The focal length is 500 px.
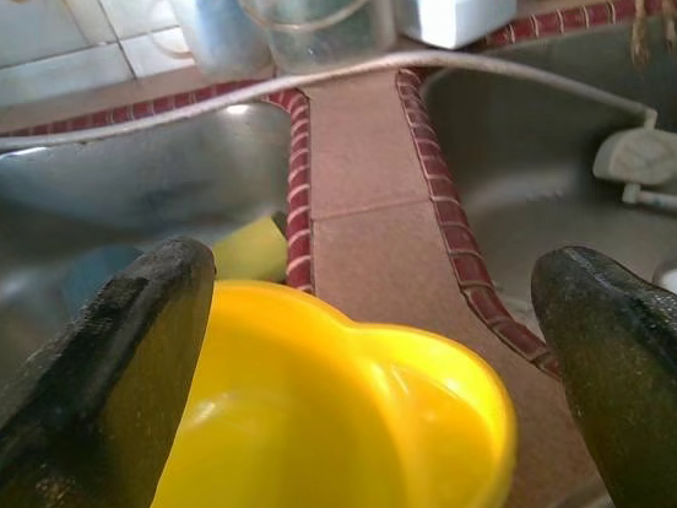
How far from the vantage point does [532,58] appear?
39.1 cm

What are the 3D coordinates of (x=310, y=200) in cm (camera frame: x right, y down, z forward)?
(-1.5, -3.0, 27.4)

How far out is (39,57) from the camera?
457mm

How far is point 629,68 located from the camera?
40.0 centimetres

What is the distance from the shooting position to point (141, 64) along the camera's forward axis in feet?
1.53

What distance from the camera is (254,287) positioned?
14.0 cm

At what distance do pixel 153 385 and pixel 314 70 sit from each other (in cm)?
32.9

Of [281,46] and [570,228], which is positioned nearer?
[281,46]

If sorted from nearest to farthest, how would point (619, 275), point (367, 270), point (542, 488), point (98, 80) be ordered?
point (619, 275)
point (542, 488)
point (367, 270)
point (98, 80)

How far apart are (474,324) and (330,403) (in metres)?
0.08

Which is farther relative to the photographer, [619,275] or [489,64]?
[489,64]

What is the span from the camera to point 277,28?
1.130 feet

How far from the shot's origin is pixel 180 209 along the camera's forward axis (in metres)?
0.47

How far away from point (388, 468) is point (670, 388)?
69 millimetres

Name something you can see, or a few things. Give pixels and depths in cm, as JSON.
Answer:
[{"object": "yellow bowl", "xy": [342, 425], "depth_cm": 13.0}]

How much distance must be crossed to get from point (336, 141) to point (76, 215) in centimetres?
29.7

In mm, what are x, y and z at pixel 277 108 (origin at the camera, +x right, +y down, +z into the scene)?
(-48, -114, 383)

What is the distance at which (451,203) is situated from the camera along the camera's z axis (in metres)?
0.25
